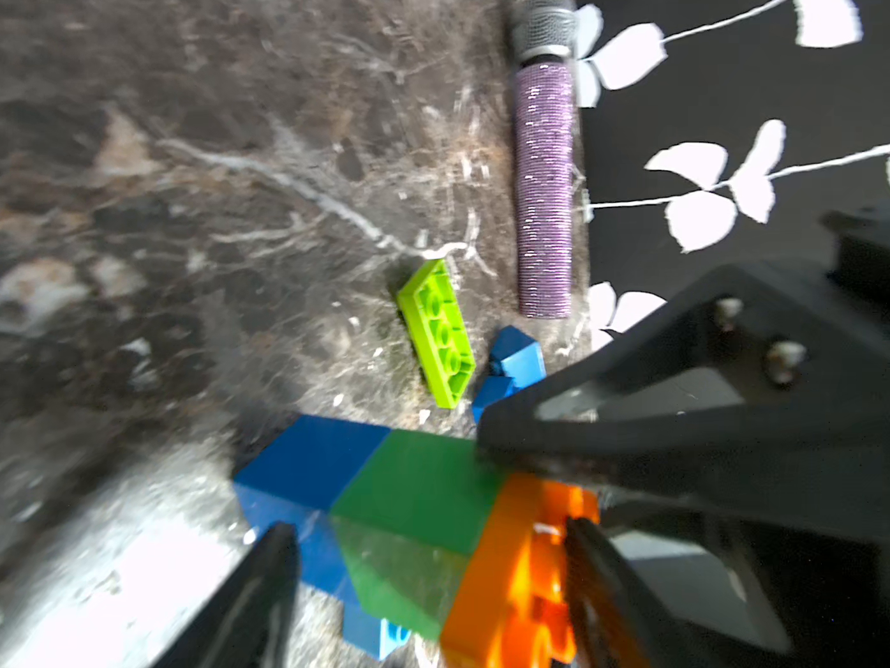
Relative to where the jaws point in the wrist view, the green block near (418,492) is 0.003 m up.
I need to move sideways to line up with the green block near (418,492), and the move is 0.001 m to the left.
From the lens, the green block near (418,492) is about 0.102 m away.
